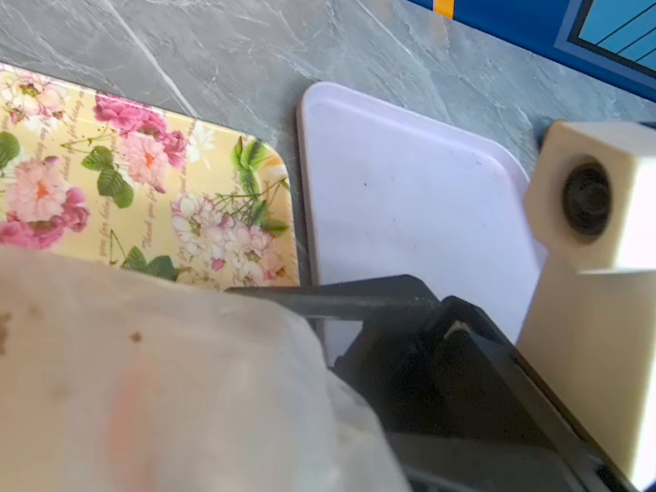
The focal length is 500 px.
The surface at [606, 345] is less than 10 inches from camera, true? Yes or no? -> Yes
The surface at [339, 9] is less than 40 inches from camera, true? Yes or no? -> Yes
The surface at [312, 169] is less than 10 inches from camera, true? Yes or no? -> No
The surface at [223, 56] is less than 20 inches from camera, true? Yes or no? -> Yes
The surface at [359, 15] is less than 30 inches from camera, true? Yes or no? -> Yes
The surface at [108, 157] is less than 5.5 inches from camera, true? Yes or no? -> No
